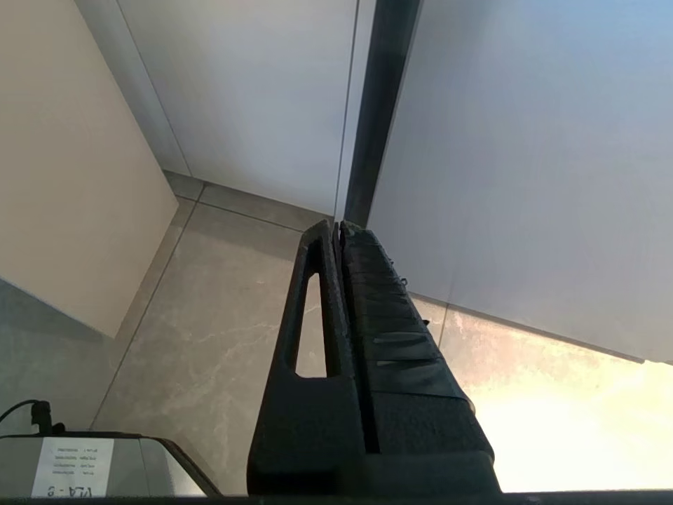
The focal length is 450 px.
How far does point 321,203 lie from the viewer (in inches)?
32.25

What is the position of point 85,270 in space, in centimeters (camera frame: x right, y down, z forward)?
(-38.2, 2.7, 65.8)

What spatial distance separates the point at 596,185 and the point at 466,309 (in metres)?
0.429

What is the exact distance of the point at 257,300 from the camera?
0.859m

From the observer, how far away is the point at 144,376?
31.71 inches

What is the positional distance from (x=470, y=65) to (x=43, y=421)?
2.810ft

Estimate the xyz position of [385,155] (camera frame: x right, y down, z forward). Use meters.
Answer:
(0.053, -0.109, 0.515)

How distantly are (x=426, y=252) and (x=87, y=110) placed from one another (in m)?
0.509

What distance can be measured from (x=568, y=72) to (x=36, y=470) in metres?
0.725

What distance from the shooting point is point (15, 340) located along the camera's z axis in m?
0.819

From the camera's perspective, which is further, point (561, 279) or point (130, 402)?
point (130, 402)

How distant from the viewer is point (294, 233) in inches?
35.81

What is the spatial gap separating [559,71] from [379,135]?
208 millimetres

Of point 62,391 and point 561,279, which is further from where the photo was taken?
point 62,391

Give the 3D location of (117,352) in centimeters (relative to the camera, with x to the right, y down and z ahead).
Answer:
(-41.3, 18.8, 81.8)

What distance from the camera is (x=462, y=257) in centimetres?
67.3

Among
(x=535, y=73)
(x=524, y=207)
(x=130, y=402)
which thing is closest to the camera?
(x=535, y=73)

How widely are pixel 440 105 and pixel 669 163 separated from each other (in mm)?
200

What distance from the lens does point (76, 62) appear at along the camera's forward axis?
1.696ft

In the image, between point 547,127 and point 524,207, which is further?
point 524,207

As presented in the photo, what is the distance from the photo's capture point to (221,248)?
2.932 feet

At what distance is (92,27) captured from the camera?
1.882 ft

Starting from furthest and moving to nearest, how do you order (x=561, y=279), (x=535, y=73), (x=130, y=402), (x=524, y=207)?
(x=130, y=402)
(x=561, y=279)
(x=524, y=207)
(x=535, y=73)
